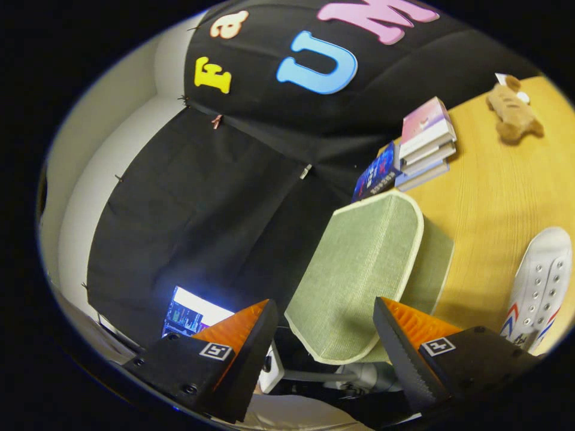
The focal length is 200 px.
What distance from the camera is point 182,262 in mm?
940

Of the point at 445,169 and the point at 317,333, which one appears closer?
the point at 317,333

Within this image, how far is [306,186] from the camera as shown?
1.153 metres

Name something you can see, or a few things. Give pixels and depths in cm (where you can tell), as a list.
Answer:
- bench (501, 179)
- storage box (438, 263): 22.6 cm
- white shoe (539, 278)

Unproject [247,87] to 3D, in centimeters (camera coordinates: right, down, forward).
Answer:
(-28.1, -83.7, 88.2)

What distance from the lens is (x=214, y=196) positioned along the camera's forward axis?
1.074m

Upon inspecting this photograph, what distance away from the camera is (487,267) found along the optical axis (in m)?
0.159

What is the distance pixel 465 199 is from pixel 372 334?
0.329 m

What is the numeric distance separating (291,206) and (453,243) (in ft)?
2.973

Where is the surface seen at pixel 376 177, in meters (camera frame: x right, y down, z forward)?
(0.272, -0.140, 0.557)

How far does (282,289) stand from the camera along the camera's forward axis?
3.189ft

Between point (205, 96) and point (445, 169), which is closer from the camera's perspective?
point (445, 169)

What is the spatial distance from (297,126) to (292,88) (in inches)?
11.90

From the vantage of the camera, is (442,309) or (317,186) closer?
(442,309)

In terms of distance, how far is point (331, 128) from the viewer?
92.3 cm

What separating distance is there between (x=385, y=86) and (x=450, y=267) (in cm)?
74.1

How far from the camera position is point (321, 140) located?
1.055 metres

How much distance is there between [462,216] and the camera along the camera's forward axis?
25.4cm
